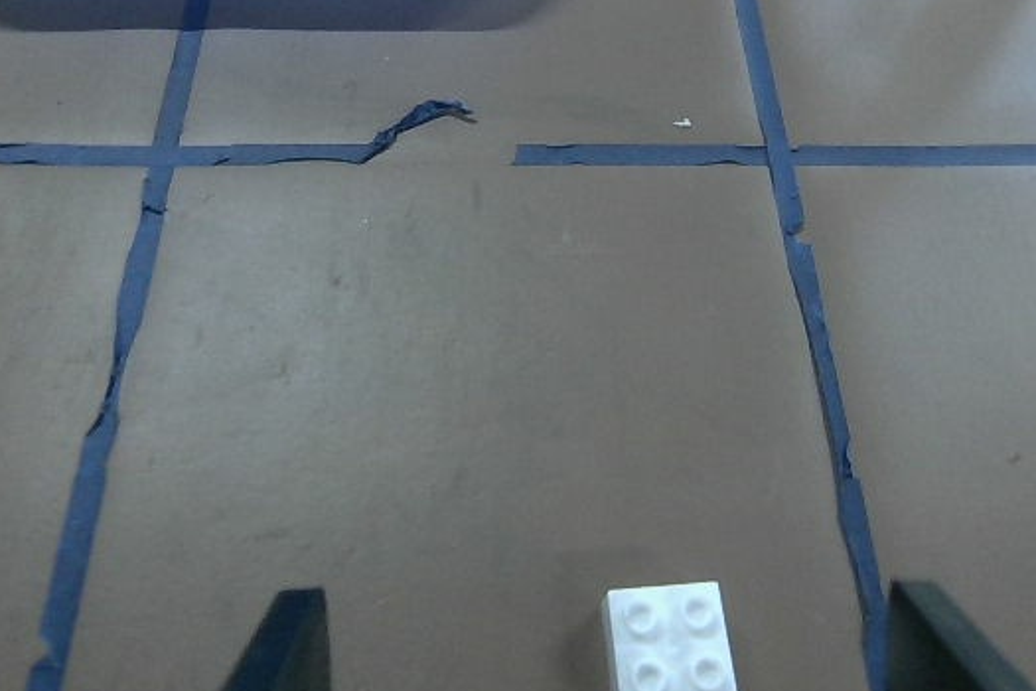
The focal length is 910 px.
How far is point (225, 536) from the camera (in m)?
0.279
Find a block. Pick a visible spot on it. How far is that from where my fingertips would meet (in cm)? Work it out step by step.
Where the fingertips would meet: pixel (604, 615), depth ≈ 16.0 cm
Block: pixel (669, 654), depth ≈ 24.6 cm
Ahead = object depth - fingertip depth = 24.6 - 16.0 = 8.6 cm
Right of the fingertips ≈ 2.4 cm
Down from the fingertips ≈ 4.3 cm
Distance = sqrt(ahead^2 + right^2 + down^2) = sqrt(8.6^2 + 2.4^2 + 4.3^2) = 9.9 cm
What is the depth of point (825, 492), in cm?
29.5
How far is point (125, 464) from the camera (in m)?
0.289
